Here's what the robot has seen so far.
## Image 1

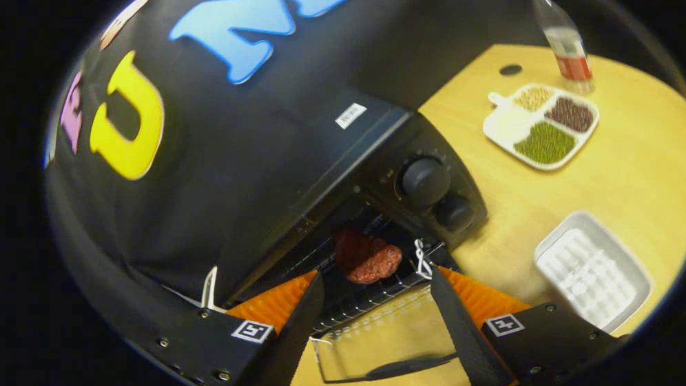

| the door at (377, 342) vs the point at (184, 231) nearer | door at (377, 342) |
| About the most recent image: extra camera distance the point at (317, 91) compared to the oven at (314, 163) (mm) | 185 |
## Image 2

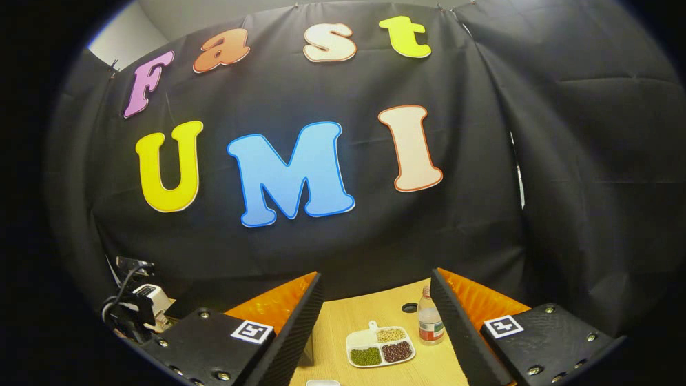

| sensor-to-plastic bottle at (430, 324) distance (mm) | 348 |
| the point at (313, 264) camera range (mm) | 642 |
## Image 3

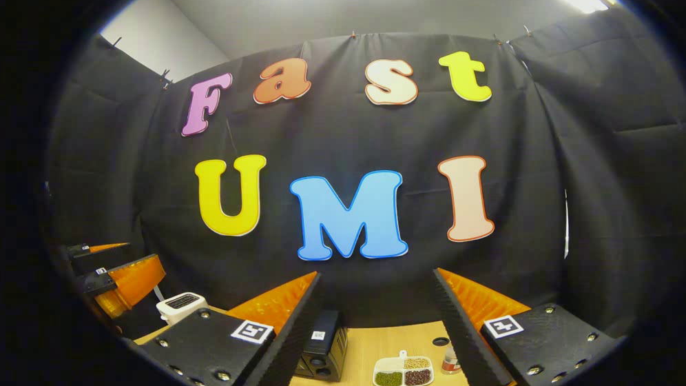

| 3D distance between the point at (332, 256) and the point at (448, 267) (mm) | 374 |
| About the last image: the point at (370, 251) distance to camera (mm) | 655 |
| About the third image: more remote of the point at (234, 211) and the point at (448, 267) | point at (234, 211) |
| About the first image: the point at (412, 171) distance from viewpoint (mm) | 148 |
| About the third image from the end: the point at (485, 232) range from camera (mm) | 222 |
